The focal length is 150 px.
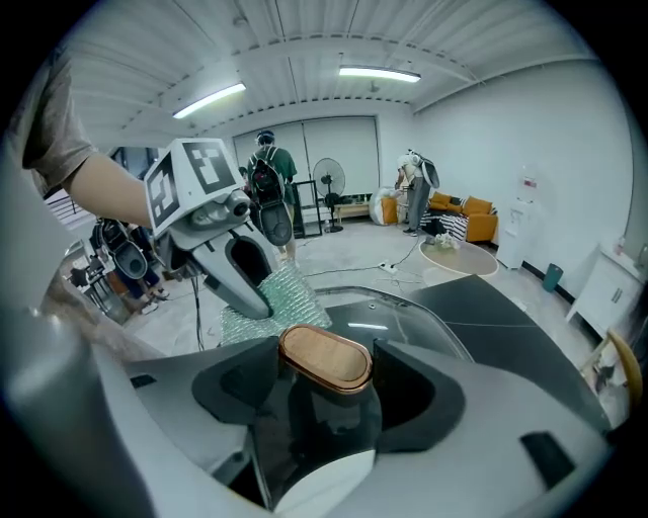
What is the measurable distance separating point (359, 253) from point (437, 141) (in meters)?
3.219

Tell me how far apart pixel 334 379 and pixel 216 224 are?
0.168m

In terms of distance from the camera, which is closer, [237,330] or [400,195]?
[237,330]

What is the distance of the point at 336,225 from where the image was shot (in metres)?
3.339

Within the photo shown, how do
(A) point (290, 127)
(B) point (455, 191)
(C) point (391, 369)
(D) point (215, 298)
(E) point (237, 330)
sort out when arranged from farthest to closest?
1. (A) point (290, 127)
2. (B) point (455, 191)
3. (D) point (215, 298)
4. (E) point (237, 330)
5. (C) point (391, 369)

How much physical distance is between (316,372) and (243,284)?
0.346ft

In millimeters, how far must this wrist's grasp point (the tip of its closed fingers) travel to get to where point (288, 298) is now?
62

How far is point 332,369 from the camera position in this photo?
92 millimetres

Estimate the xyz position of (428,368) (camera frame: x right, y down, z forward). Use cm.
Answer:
(4.7, 4.7, 5.2)

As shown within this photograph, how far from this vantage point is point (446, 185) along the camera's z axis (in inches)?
99.93

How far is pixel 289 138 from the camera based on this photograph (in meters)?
2.945

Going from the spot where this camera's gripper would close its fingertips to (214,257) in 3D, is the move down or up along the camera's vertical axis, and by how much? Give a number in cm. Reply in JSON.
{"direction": "up", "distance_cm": 5.9}

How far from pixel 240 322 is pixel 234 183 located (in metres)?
0.156

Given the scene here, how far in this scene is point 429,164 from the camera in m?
1.774

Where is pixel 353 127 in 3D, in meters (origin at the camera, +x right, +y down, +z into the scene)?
(0.721, -3.240, 2.883)

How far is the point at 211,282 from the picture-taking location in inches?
5.04

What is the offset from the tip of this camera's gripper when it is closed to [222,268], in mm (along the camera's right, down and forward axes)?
(-89, -48, 23)

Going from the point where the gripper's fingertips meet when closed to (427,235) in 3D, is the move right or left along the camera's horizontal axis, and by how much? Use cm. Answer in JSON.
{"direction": "right", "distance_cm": 191.5}

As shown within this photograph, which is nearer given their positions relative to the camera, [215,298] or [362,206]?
[215,298]

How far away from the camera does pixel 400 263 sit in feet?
5.763

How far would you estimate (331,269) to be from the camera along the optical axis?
1.864m

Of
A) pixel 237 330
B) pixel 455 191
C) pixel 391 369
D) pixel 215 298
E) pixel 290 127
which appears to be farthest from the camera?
pixel 290 127

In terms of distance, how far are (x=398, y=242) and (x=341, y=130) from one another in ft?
9.804

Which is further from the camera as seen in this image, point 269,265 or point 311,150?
point 311,150

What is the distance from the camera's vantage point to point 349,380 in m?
0.084

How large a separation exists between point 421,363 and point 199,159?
210 millimetres

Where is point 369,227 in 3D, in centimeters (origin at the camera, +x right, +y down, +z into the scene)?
(96.9, -78.3, 312.6)
